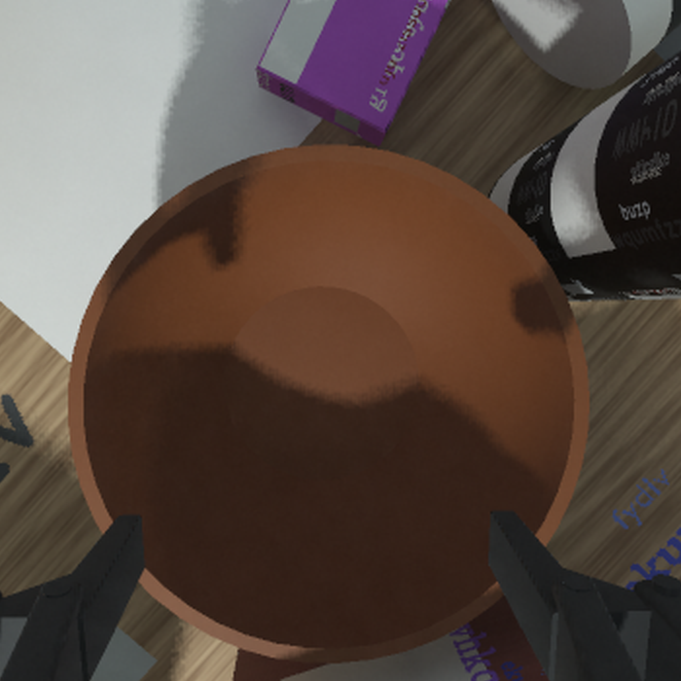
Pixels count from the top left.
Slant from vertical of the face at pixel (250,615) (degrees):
6
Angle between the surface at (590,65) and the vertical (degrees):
0
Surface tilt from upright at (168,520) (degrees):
19
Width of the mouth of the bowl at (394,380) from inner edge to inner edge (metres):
0.13
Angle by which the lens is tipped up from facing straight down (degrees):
5
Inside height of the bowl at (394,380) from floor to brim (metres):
0.06
